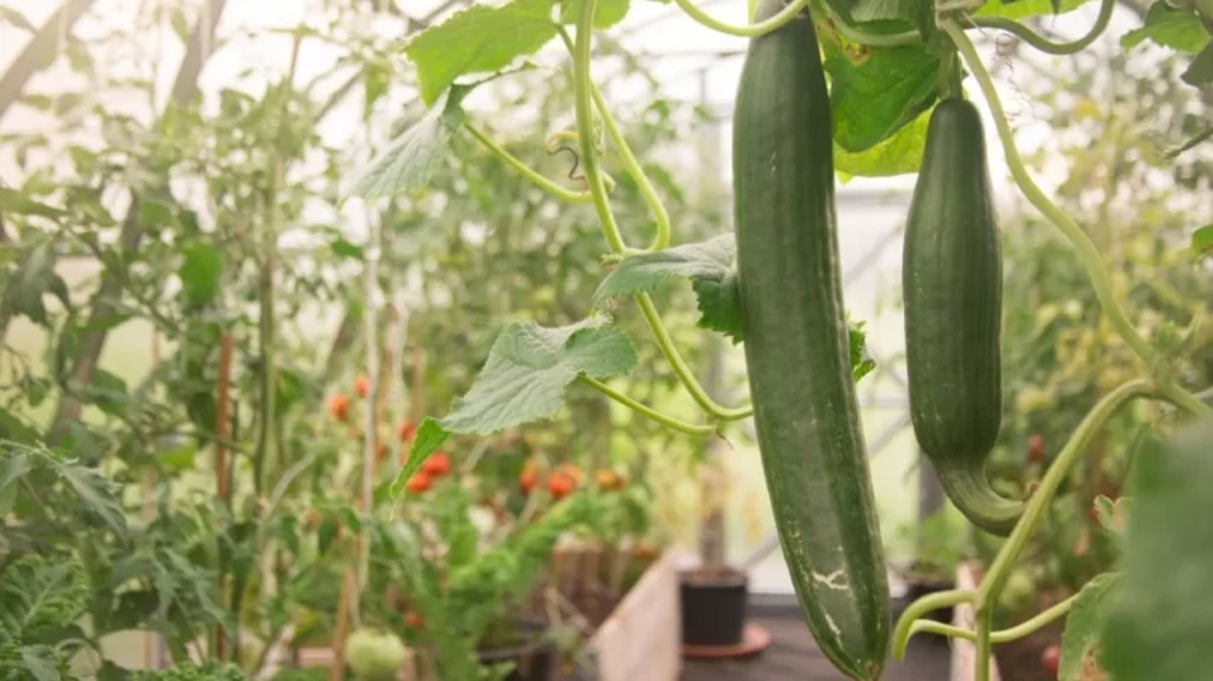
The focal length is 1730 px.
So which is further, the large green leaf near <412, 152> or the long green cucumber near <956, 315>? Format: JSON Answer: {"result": "large green leaf"}
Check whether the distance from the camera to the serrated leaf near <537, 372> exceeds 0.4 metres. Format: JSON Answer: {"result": true}
